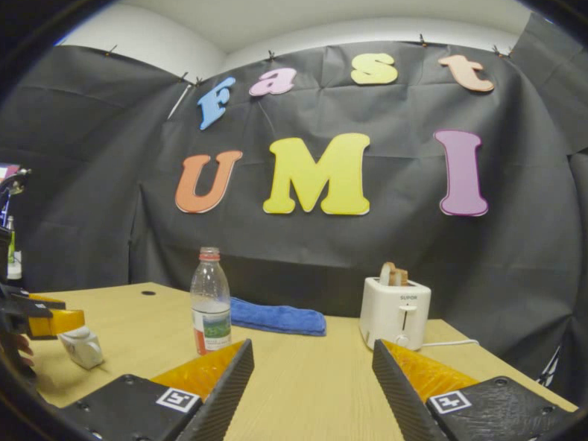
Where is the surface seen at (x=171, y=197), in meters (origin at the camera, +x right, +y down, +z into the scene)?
(-0.556, -0.136, 1.024)

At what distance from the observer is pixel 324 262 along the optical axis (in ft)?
2.386

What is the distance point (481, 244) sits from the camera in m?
0.554

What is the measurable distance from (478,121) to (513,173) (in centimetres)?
23.6

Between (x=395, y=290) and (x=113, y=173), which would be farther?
(x=113, y=173)

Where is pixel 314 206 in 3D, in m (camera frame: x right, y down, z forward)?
(0.066, -0.052, 0.777)

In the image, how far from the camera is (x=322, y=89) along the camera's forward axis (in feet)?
2.895

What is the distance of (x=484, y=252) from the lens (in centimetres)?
54.7

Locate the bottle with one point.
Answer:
(210,311)

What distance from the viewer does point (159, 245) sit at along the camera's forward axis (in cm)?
98.6

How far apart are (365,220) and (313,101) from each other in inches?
23.20

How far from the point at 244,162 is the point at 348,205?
1.497ft

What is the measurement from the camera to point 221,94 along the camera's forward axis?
1.128 m

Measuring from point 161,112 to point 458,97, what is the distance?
4.851 feet

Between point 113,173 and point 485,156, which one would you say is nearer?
point 485,156

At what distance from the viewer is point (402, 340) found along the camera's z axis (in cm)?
37.8

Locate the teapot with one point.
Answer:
[82,346]

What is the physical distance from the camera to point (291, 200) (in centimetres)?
81.4

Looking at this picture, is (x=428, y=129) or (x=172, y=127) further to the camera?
(x=172, y=127)
